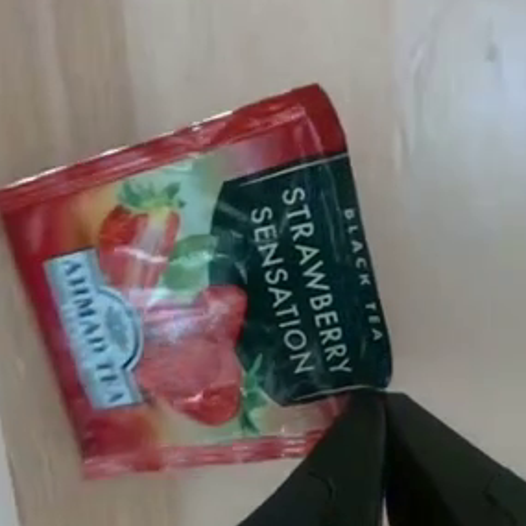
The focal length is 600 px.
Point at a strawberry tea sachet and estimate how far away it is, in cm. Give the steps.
Position in the image: (187, 239)
Opposite edges: (156, 139), (262, 458)
Size in the image = sqrt((262 - 156)^2 + (458 - 139)^2) = 336 px
Actual size: about 6.4 cm
Depth = focal length * actual size / size in the image = 600 * 6.4 / 336 = 11.4 cm
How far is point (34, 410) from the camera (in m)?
0.132
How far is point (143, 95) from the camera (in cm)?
11.9
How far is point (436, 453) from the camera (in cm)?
8.0
